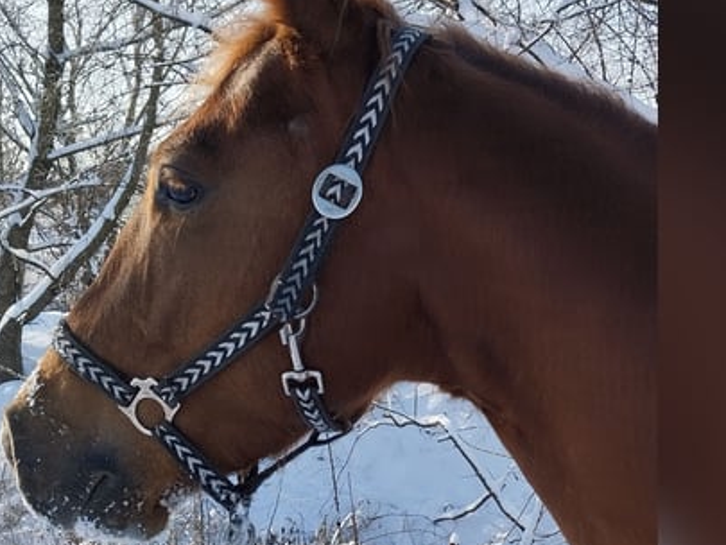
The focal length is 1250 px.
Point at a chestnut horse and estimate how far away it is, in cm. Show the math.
Location: (395, 284)
Edges: (67, 316), (653, 251)
Apparent size = sqrt((653 - 67)^2 + (316 - 251)^2) = 590 px
Physical size: about 58.0 cm
Depth = focal length * physical size / apparent size = 1250 * 58.0 / 590 = 122.9 cm
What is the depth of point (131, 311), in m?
1.298
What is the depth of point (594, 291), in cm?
114.3
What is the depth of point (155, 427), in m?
1.298
